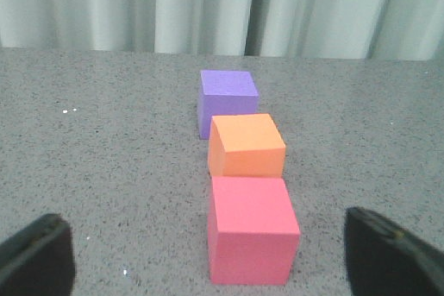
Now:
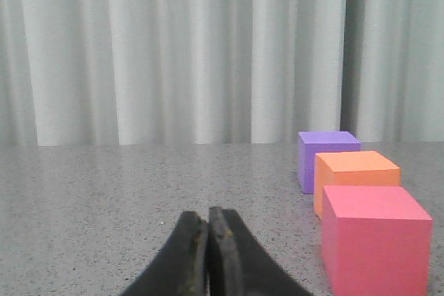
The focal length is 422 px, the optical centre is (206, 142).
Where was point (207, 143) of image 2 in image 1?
[106, 50]
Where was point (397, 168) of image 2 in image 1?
[284, 146]
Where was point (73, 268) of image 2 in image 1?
out of view
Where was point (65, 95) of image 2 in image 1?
out of view
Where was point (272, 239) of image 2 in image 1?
[164, 207]
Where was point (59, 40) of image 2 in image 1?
out of view
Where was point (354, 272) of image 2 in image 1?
[230, 268]
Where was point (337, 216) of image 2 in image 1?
[218, 229]
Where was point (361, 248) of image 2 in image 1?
[237, 253]
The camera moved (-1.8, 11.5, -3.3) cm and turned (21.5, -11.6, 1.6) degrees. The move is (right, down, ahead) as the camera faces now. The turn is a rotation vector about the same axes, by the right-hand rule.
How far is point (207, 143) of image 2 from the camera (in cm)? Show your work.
In image 1: (106, 50)
Lens distortion: small
Without the rotation = (106, 50) rotated by (-21.5, 11.6, -1.6) degrees = (194, 213)
Parallax in y = 213 - 143 = 70 px
Pixels from centre = 213 - 142 = 71 px
Depth = (focal length × move down - pixels from centre × move ahead) / parallax = (422 × 11.5 - 71 × (-3.3)) / 70 = (4853 - (-234.3)) / 70 = 5087.3 / 70 = 72.7 cm
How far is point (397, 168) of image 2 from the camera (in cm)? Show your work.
In image 1: (284, 146)
Lens distortion: small
Without the rotation = (284, 146) rotated by (-21.5, 11.6, -1.6) degrees = (391, 315)
Parallax in y = 315 - 168 = 147 px
Pixels from centre = 315 - 142 = 173 px
Depth = (focal length × move down - pixels from centre × move ahead) / parallax = (422 × 11.5 - 173 × (-3.3)) / 147 = (4853 - (-570.9)) / 147 = 5423.9 / 147 = 36.9 cm
